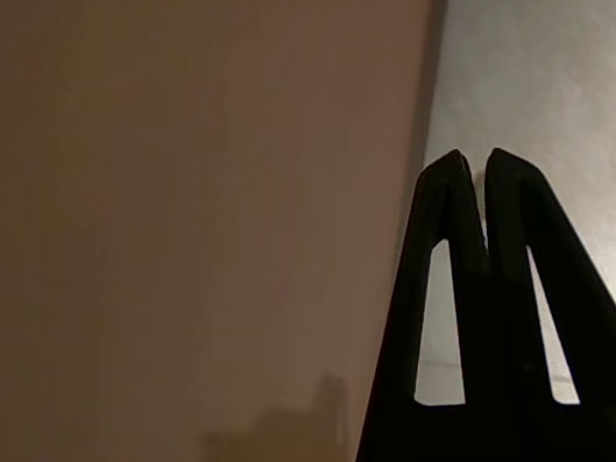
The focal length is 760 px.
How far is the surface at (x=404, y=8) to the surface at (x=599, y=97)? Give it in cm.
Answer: Around 24.2 centimetres.
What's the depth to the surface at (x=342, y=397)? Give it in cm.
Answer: It's roughly 64.1 centimetres from the lens.
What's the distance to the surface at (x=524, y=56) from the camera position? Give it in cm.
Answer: Its depth is about 82.9 centimetres.
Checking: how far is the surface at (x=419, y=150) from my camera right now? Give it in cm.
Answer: I'd estimate 80.1 centimetres.
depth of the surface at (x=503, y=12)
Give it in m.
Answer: Close to 0.850 metres.
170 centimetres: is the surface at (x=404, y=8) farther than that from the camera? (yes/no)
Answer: No.
